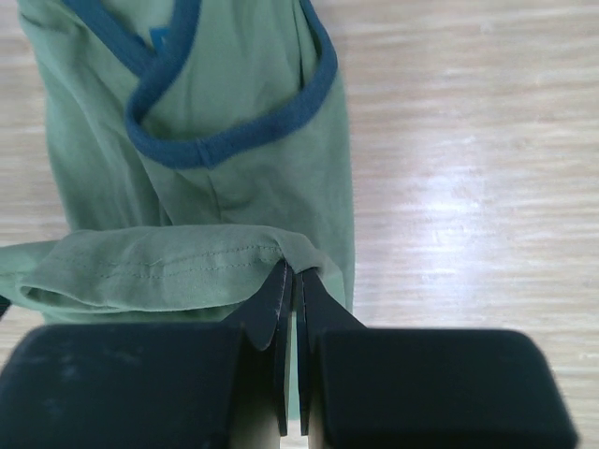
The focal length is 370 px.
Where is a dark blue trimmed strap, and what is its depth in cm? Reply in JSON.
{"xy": [125, 44], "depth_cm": 20.8}
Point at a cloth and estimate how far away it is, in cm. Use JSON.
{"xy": [198, 142], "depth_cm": 20.1}
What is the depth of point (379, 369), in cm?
3.1
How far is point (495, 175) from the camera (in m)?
0.226
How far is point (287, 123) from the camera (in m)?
0.208
